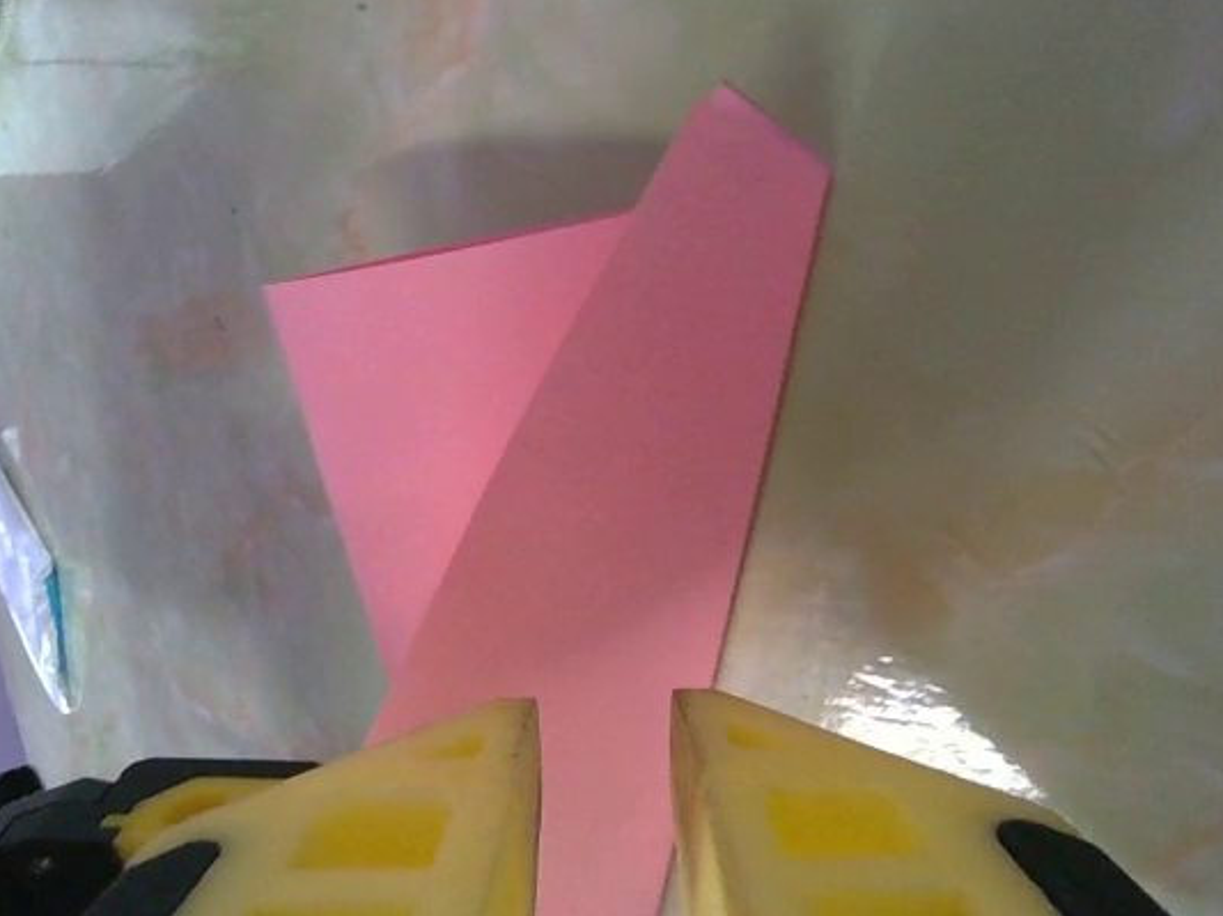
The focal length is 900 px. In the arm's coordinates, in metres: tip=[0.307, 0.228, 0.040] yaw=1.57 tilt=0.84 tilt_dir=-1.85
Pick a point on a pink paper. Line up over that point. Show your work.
Pink paper: pixel (583, 595)
Going straight down, the gripper lands at: (756, 643)
Offset right in the picture ≈ -0.025 m
Offset up in the picture ≈ 0.000 m
Picture right, in the arm's axes = (cos(yaw), sin(yaw)) = (cos(1.57), sin(1.57)) = (0.001, 1.000)
Picture up, in the arm's axes = (-sin(yaw), cos(yaw)) = (-1.000, 0.001)
Move = offset right × picture right + offset up × picture up = -0.025 × (0.001, 1.000) + 0.000 × (-1.000, 0.001) = (0.000, -0.025) m
Goal = tip + move = (0.307, 0.228) + (0.000, -0.025) = (0.307, 0.203) m
Length of the move = √(0.000² + (-0.025)²) = 0.025 m
Lined up to begin with (within 0.02 m)? 0.025 ≥ 0.02, so no
